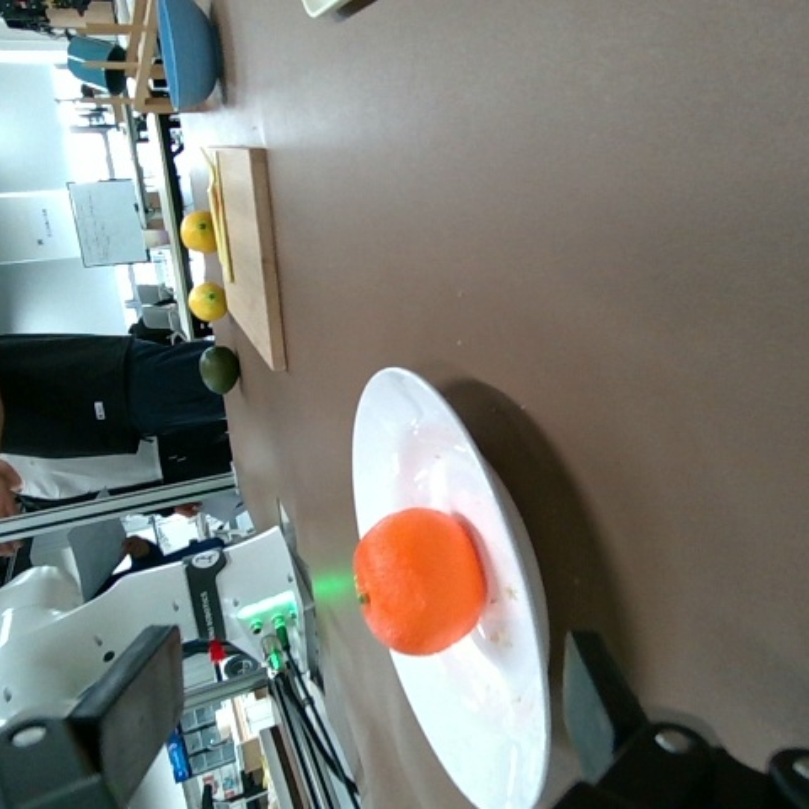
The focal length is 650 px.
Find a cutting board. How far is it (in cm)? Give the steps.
Location: (251, 282)
Edges: (237, 147), (258, 351)
Apparent span = √((258 - 237)² + (351 - 147)²) = 205 px
Real span ≈ 24.0 cm
Depth = focal length · real span / apparent span = 650 · 24.0 / 205 = 76.1 cm
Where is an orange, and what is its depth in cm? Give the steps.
Location: (420, 580)
Edges: (396, 512), (442, 650)
Apparent span = √((442 - 396)² + (650 - 512)²) = 145 px
Real span ≈ 7.2 cm
Depth = focal length · real span / apparent span = 650 · 7.2 / 145 = 32.3 cm
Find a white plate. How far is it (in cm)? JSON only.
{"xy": [479, 695], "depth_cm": 34.6}
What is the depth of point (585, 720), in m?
0.131
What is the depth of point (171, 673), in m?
0.143
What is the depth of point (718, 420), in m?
0.184
